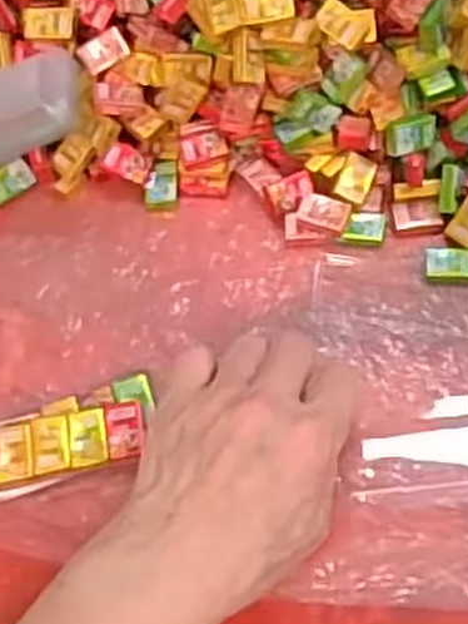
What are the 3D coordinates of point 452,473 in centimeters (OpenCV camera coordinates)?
(10.0, 7.4, 42.0)

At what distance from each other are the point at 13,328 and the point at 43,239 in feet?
0.171

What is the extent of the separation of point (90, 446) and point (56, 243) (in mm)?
123

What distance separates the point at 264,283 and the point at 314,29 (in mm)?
132

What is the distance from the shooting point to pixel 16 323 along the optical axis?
47.7 centimetres

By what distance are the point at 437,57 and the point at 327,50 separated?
5.7cm

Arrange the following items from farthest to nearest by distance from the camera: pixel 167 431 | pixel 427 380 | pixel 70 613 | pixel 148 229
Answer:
pixel 148 229, pixel 427 380, pixel 167 431, pixel 70 613

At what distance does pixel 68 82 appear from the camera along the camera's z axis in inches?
17.39

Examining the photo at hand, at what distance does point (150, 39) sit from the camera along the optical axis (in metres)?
0.468

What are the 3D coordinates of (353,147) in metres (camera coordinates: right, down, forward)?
(0.063, -0.087, 0.472)

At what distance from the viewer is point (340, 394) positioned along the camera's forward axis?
385mm

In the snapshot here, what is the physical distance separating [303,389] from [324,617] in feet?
0.330

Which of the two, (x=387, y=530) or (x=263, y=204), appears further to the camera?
(x=263, y=204)

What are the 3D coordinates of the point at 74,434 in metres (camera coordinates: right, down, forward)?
(-0.072, 0.055, 0.427)

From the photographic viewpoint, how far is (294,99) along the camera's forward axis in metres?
0.462

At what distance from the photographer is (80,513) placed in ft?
1.413

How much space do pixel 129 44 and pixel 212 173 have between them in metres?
0.080

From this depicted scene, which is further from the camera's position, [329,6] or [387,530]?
[329,6]

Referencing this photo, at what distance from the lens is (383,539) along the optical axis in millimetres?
399

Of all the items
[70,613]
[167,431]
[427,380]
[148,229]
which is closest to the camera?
[70,613]

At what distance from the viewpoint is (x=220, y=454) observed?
0.359 metres

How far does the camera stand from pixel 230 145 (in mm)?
486

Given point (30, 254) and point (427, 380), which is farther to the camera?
point (30, 254)
